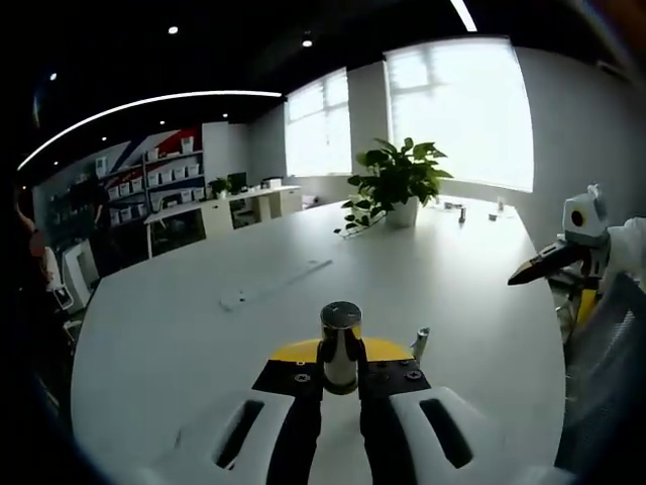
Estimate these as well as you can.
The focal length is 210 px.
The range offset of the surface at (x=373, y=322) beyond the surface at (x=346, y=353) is 9 inches.
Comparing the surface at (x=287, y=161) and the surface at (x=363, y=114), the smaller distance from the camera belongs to the surface at (x=363, y=114).
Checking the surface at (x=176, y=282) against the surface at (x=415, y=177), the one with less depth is the surface at (x=176, y=282).
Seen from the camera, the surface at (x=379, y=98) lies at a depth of 92 inches.
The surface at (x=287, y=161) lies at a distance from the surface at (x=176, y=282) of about 169 inches.
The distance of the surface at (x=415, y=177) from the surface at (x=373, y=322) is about 24 inches.
